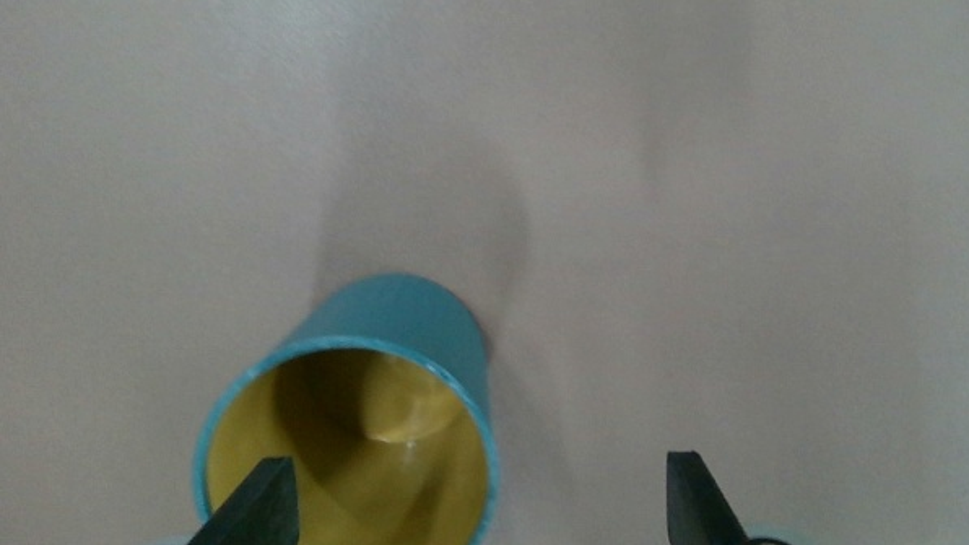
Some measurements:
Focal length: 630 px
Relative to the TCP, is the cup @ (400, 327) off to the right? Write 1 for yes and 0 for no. 0
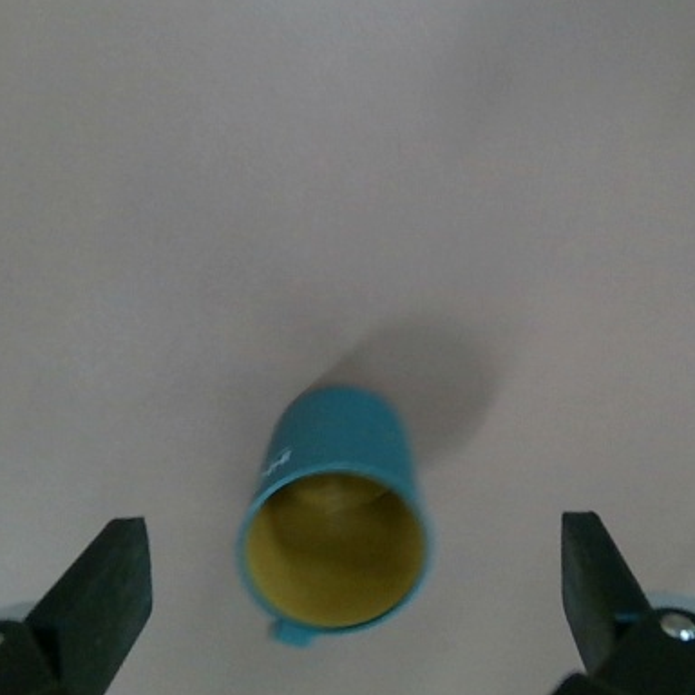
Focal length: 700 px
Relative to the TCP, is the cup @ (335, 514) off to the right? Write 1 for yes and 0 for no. 0
